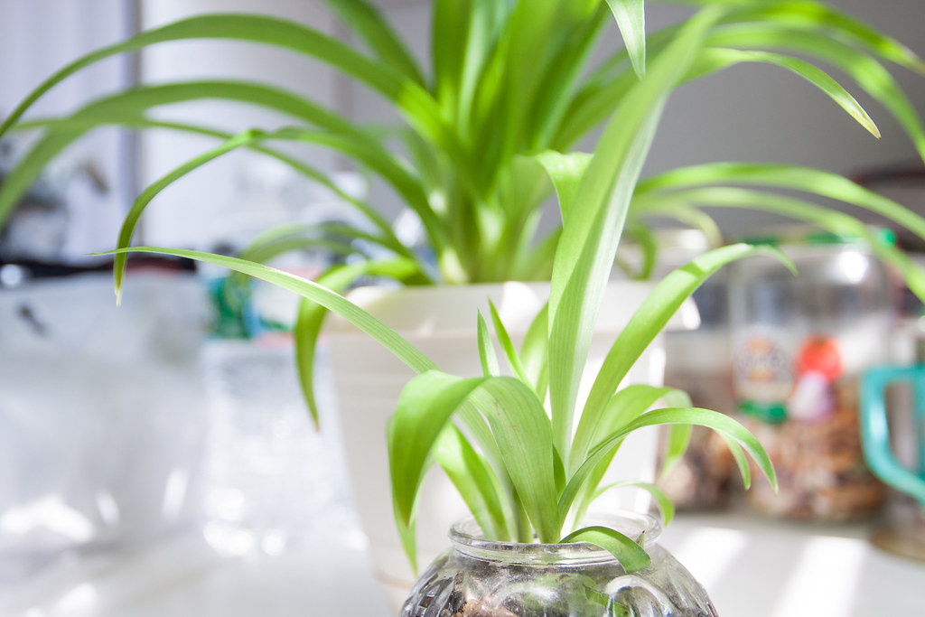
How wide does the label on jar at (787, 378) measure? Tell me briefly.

The real-world width of the label on jar at (787, 378) is close to 6.7 cm.

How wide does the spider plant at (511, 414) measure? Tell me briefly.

The real-world width of the spider plant at (511, 414) is close to 22.0 cm.

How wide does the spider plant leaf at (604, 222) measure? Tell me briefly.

The real-world width of the spider plant leaf at (604, 222) is close to 1.4 cm.

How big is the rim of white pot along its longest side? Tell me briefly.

The longest visible dimension of the rim of white pot is 14.7 cm.

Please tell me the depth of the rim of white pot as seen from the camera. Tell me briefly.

From the viewpoint of this photo, the rim of white pot is 39.2 cm away.

